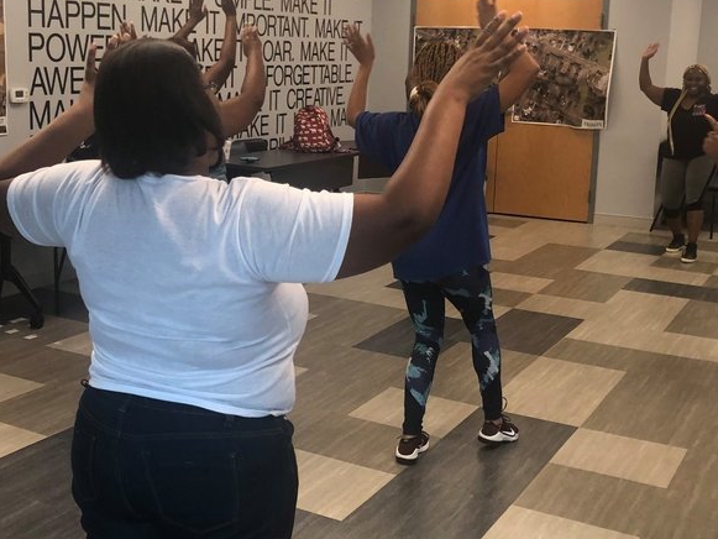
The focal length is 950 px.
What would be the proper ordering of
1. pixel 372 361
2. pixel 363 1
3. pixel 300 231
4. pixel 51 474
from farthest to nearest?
pixel 363 1
pixel 372 361
pixel 51 474
pixel 300 231

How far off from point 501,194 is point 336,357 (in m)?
4.86

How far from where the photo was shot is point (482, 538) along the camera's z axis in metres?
3.14

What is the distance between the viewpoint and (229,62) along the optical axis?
8.54ft

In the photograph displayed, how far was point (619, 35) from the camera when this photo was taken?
8.57 metres

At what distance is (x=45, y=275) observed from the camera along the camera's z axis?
623 centimetres

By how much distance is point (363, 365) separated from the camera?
4.84 m

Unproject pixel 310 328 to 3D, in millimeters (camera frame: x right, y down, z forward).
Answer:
(-282, 338, 5496)

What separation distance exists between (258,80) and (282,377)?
87cm

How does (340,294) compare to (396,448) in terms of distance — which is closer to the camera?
(396,448)

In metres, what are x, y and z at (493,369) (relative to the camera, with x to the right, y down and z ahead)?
(0.52, 0.38, 3.69)

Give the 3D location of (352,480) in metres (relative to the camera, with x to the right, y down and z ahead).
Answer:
(-0.02, 0.77, 3.51)

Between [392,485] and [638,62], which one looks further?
[638,62]

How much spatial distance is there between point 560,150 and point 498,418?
560cm

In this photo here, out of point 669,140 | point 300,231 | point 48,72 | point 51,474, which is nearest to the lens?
point 300,231

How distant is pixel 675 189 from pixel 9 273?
16.9 feet

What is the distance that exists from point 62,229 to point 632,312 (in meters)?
5.03

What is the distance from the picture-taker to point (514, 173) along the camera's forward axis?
364 inches

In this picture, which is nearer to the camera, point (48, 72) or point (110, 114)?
point (110, 114)

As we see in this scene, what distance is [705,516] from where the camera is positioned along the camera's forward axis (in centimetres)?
334

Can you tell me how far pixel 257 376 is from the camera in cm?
141

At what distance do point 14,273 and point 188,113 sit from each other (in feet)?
14.6

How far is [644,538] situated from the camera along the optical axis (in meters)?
3.18
